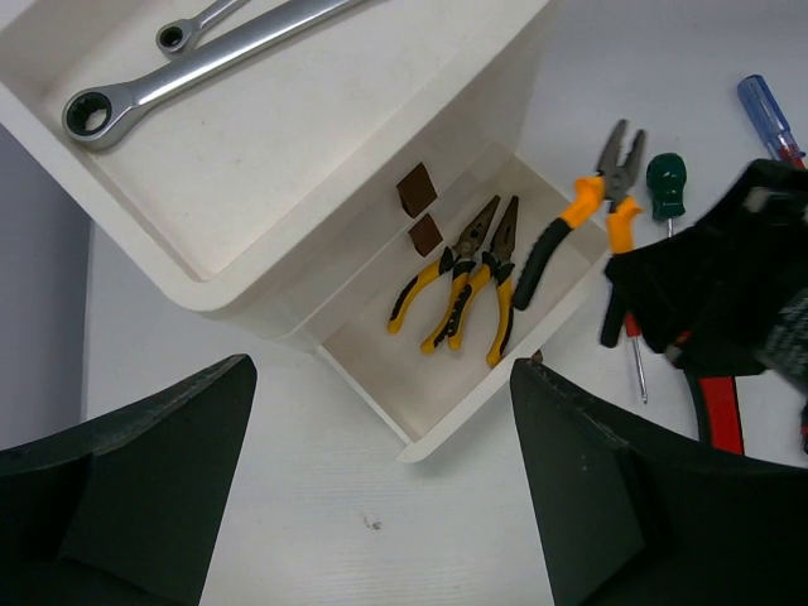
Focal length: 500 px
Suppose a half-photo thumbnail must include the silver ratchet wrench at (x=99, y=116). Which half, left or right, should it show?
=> left
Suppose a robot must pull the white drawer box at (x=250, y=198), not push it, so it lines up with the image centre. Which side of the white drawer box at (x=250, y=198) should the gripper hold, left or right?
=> right
